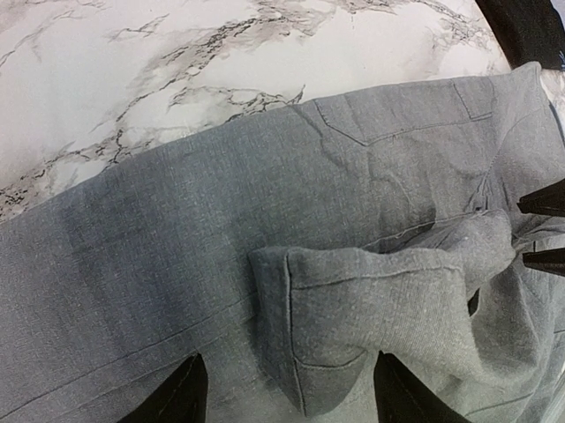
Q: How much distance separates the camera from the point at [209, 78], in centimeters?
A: 13.8
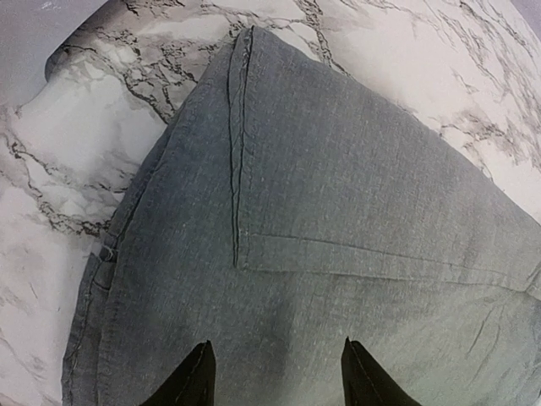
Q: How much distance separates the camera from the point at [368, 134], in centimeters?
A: 15.0
